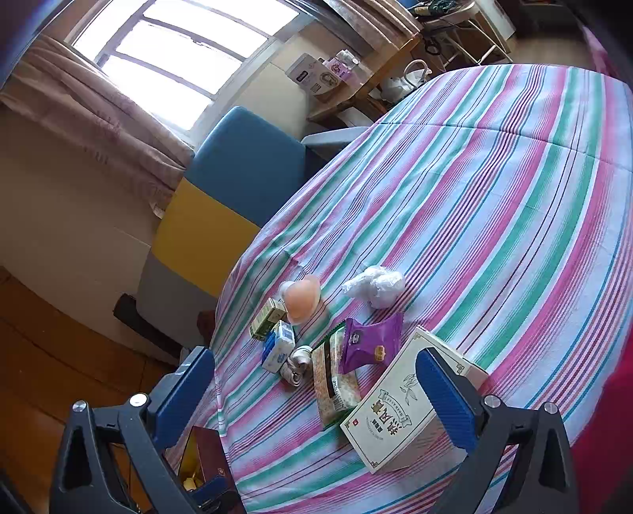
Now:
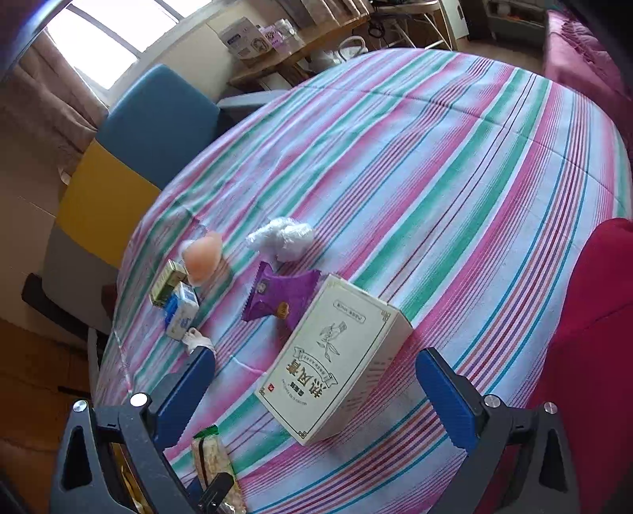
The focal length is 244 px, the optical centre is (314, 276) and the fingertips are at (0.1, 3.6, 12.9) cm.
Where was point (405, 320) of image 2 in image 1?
[479, 370]
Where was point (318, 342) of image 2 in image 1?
[401, 387]
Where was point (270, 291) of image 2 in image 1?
[364, 338]
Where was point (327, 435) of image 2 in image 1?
[397, 467]
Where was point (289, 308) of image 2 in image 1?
[385, 349]
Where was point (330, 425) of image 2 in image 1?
[399, 459]
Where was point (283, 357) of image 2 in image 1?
[370, 397]
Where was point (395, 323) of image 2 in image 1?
[469, 374]
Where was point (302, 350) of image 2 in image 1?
[386, 392]
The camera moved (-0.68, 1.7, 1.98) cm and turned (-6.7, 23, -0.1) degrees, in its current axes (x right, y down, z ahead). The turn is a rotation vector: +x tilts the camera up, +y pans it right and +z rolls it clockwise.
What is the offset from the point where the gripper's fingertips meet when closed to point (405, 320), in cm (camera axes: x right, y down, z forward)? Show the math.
Same point in image 1: (479, 370)
Lens distortion: too large to triangulate
Depth: about 13.6 cm
Right of the camera: about 5.4 cm
Down from the camera: about 2.6 cm
From the fingertips = (right, down, depth) - fingertips = (5.4, 2.6, 13.6) - (0.1, 3.6, 12.9) = (5.3, -1.0, 0.7) cm
Between the fingers? no
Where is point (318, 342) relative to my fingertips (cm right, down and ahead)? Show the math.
Same point in image 1: (401, 387)
Lens distortion: too large to triangulate
Depth: about 13.7 cm
Right of the camera = (x - centre x) * depth / focal length = (318 - 314) * 13.7 / 244 = 0.2 cm
Down from the camera = (y - centre y) * depth / focal length = (342 - 276) * 13.7 / 244 = 3.7 cm
From the fingertips = (right, down, depth) - fingertips = (0.2, 3.7, 13.7) - (0.1, 3.6, 12.9) = (0.1, 0.1, 0.8) cm
Between the fingers? maybe
